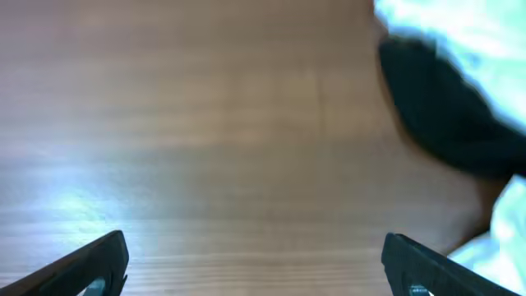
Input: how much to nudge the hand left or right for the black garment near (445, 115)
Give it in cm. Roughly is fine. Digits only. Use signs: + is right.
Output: 21
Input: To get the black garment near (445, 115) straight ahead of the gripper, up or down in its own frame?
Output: down
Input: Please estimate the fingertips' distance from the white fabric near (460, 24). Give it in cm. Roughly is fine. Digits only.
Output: 43
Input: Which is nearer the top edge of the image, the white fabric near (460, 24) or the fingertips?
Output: the white fabric near (460, 24)
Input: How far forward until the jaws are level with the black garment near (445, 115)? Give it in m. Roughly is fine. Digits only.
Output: 0.22
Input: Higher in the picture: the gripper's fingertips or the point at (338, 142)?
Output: the point at (338, 142)
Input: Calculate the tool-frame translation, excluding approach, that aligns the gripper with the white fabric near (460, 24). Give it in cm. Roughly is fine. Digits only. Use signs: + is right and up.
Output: [27, 7]
